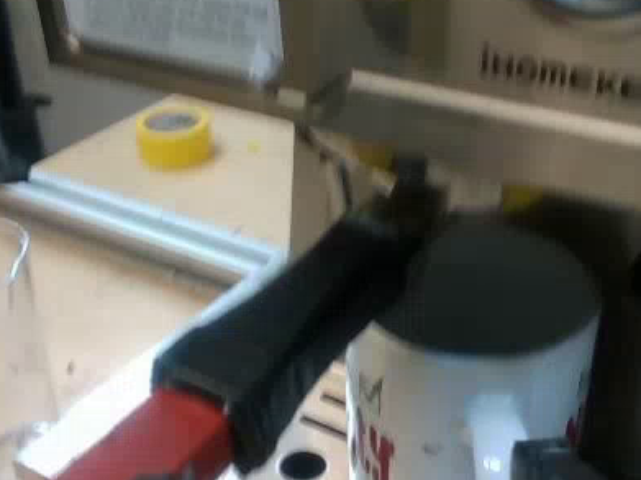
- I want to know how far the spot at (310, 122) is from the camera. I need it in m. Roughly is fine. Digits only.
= 0.24
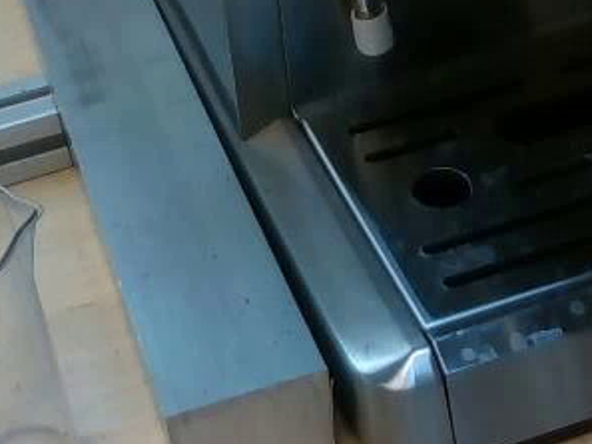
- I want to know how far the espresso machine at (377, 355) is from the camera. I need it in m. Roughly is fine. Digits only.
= 0.35
